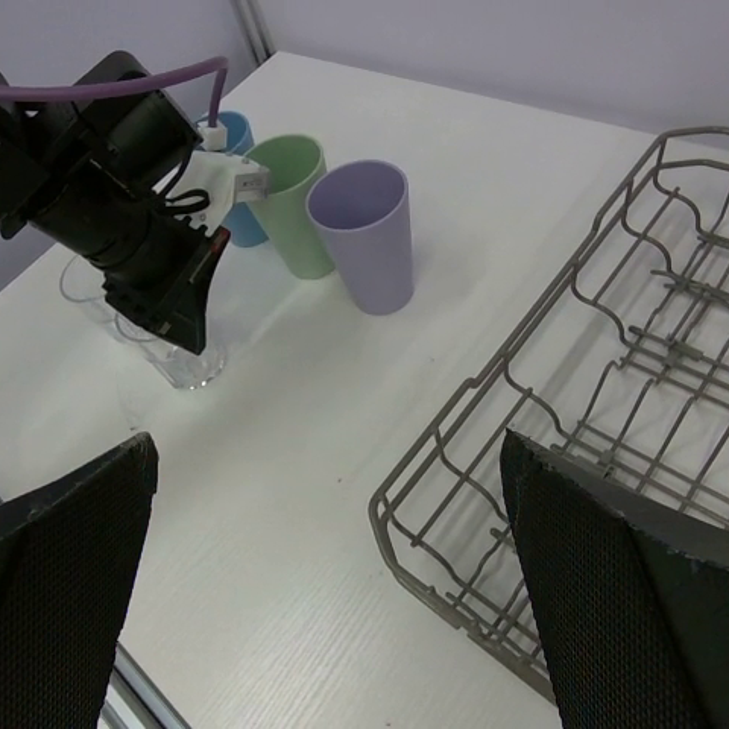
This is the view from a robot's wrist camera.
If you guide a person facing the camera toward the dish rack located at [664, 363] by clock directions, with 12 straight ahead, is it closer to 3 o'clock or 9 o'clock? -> 9 o'clock
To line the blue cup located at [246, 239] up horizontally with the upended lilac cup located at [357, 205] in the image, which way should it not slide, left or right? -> left
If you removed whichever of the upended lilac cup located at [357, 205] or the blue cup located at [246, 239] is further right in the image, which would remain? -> the blue cup
